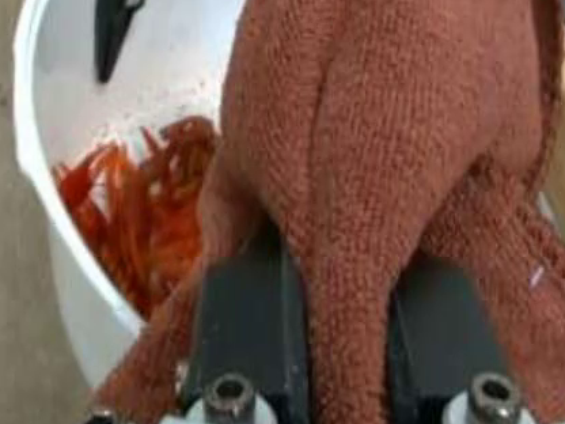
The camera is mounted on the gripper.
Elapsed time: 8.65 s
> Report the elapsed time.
The elapsed time is 8.65 s.
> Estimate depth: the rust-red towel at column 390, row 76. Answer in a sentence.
I'd estimate 117 mm.
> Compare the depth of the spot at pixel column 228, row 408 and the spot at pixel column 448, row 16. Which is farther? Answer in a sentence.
The more distant is the spot at pixel column 448, row 16.
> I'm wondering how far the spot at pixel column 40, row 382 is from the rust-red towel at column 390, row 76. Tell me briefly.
Approximately 846 mm.
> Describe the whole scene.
A reddish-brown terry cloth is bunched up between two dark gripper fingers in the foreground. Behind it is a white, round-rimmed container with shredded orange-red pieces inside and a black object near its top edge. A blurry grey-brown surface shows at the left.
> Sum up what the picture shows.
A gripper with dark fingers has a reddish-brown cloth over a white container that holds orange-red shreds.
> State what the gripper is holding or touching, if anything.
It is holding a reddish-brown terry cloth.
